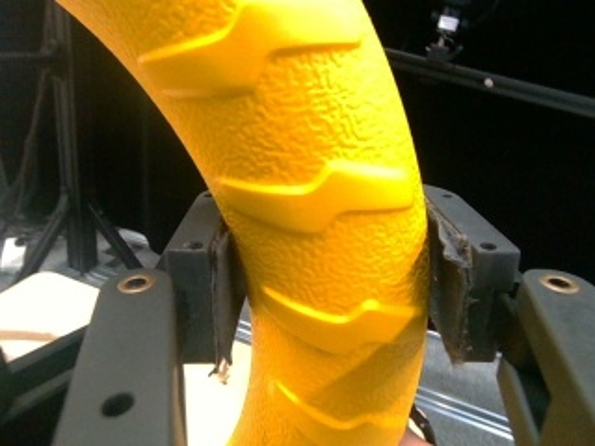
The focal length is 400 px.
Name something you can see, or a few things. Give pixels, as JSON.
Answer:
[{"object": "yellow ring", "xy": [315, 186]}]

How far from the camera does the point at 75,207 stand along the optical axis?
4.892 ft

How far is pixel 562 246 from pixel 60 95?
1.610 meters

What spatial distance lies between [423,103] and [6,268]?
5.254ft

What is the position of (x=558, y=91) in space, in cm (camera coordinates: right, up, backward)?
(63.2, 31.8, -96.5)

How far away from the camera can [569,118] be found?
38.89 inches

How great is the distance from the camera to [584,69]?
3.152ft

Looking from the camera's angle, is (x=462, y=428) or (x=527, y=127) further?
(x=462, y=428)

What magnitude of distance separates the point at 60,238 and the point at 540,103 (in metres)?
1.694

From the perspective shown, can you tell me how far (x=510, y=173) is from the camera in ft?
3.515

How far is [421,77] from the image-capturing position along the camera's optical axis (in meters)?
1.000

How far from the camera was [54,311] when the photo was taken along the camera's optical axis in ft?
1.836

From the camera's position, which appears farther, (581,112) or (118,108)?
(118,108)

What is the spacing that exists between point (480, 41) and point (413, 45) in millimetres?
160

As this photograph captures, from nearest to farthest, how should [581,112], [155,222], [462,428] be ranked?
[581,112]
[462,428]
[155,222]

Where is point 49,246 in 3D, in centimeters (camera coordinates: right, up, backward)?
(-92.4, -8.6, -148.9)

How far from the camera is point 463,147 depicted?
107.2 centimetres

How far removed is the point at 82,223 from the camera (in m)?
1.532
